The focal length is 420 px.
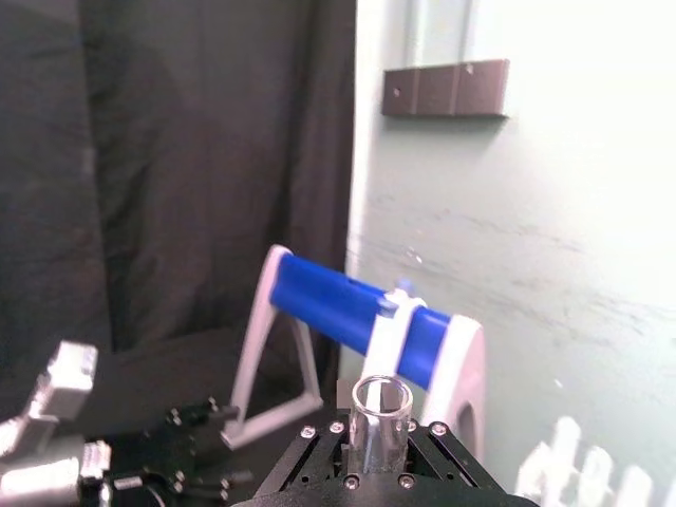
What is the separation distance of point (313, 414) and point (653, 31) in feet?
2.408

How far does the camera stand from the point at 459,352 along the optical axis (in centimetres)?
35.5

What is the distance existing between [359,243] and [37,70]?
70.2 centimetres

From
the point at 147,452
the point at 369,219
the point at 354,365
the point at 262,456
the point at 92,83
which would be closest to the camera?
the point at 147,452

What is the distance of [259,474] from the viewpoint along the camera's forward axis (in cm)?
54.0

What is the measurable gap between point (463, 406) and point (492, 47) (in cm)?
62.1

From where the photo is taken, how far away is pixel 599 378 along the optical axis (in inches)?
26.48

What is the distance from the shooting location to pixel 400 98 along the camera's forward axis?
82.9 cm

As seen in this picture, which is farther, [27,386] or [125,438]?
[27,386]

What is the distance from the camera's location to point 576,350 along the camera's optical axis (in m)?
0.692

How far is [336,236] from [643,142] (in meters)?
0.621

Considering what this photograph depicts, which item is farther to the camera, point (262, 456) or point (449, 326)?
point (262, 456)

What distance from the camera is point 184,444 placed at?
16.51 inches

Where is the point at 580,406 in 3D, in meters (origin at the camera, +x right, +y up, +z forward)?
(0.414, -0.259, 0.702)

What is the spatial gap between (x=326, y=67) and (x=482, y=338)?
2.290 feet

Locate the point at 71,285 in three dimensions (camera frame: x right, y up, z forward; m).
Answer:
(-0.458, -0.054, 0.710)

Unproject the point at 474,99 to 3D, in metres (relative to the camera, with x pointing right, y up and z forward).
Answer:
(0.239, 0.269, 0.719)

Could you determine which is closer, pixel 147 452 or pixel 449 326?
pixel 449 326

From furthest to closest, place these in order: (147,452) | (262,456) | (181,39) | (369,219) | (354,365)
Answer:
(354,365) → (369,219) → (181,39) → (262,456) → (147,452)

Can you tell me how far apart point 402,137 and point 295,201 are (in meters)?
0.270

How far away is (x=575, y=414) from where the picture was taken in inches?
28.05

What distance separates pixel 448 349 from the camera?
1.186ft

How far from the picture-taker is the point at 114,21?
637mm
